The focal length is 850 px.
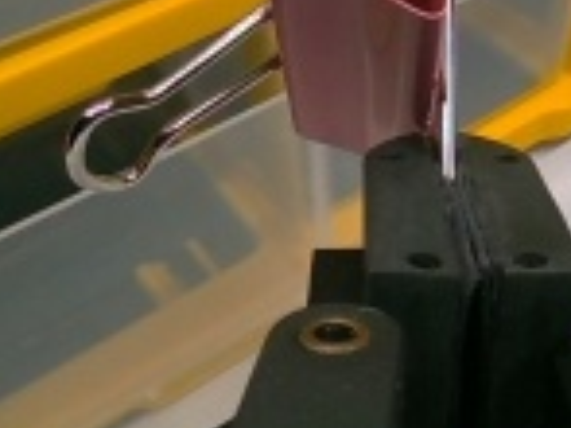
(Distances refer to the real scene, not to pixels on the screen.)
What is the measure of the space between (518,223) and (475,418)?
21mm

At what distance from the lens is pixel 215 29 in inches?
7.32

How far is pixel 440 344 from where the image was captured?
8.3 centimetres

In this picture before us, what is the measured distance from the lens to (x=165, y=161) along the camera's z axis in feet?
0.571

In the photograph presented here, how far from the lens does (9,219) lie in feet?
0.649

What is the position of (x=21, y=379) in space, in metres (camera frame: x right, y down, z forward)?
(-0.058, 0.037, 0.196)

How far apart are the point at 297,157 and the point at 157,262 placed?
4.0 cm

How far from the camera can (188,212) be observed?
0.189 m

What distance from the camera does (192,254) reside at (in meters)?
0.201

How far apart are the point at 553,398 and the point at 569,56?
231mm

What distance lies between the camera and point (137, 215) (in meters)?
0.182

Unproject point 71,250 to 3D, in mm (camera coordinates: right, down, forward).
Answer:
(-42, 7, 177)

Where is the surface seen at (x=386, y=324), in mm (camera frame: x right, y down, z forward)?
(9, 10, 77)

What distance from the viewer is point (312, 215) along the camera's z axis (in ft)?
0.716

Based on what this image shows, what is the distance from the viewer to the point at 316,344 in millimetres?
75

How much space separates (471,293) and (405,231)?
10 millimetres

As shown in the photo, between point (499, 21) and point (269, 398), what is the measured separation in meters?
0.210
